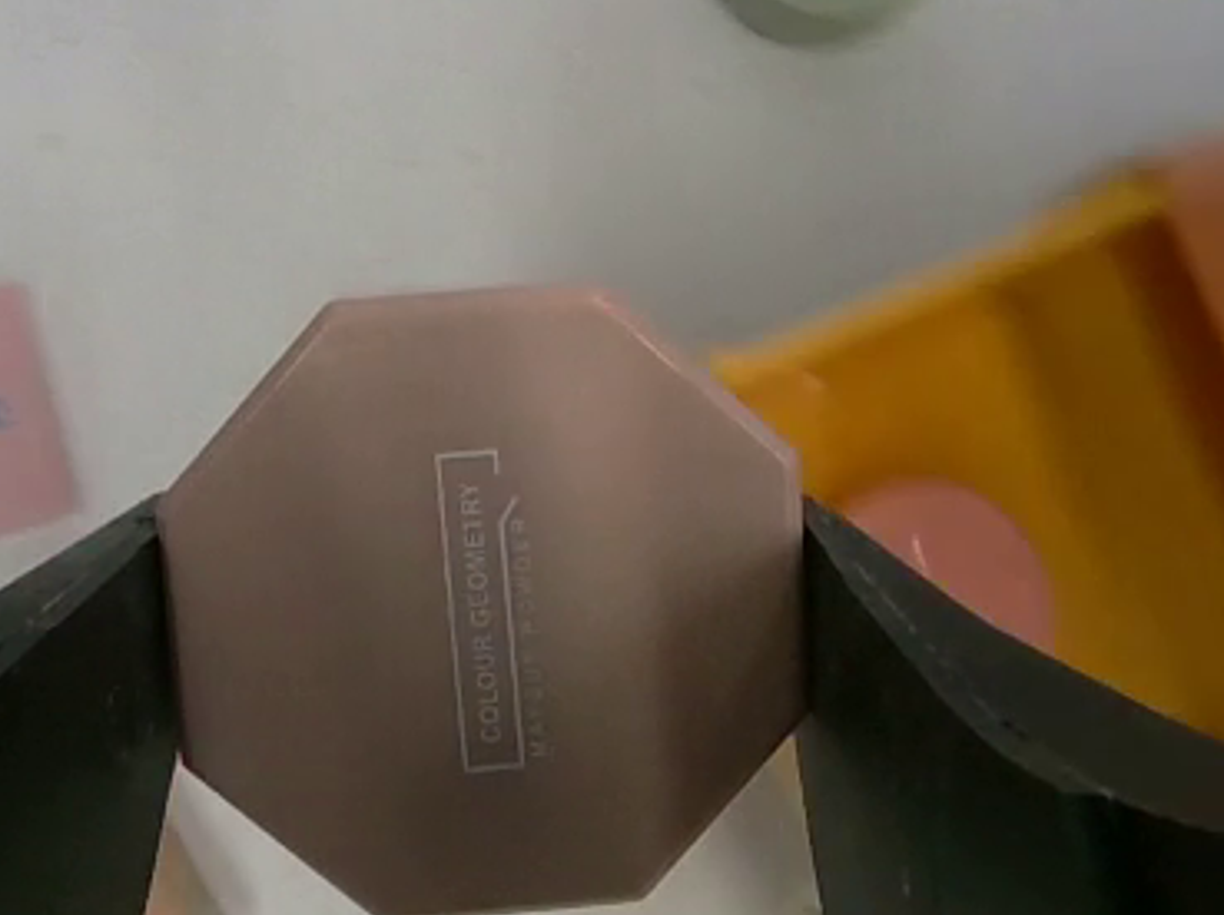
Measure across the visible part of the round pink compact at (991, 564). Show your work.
Actual span ≈ 4.6 cm
Edge pixels: (886, 487), (1052, 608)
Span in pixels = √((1052 - 886)² + (608 - 487)²) = 205 px
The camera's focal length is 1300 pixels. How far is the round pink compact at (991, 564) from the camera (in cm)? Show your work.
Distance from the camera = focal length · actual span / span in pixels = 1300 · 4.6 / 205 = 29.2 cm
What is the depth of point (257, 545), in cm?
12.4
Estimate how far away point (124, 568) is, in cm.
11.9
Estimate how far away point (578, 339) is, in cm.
12.6
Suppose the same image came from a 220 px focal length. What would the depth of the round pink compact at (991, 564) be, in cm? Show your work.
Distance from the camera = focal length · actual span / span in pixels = 220 · 4.6 / 205 = 4.9 cm
